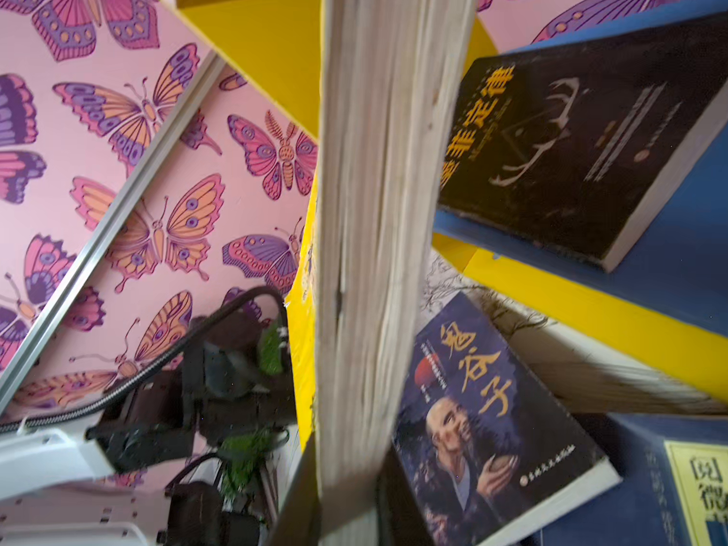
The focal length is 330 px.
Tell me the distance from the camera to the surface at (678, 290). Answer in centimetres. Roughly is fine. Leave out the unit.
17
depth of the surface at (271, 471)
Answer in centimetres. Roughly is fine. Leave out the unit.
8
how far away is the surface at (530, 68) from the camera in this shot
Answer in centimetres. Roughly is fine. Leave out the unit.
28
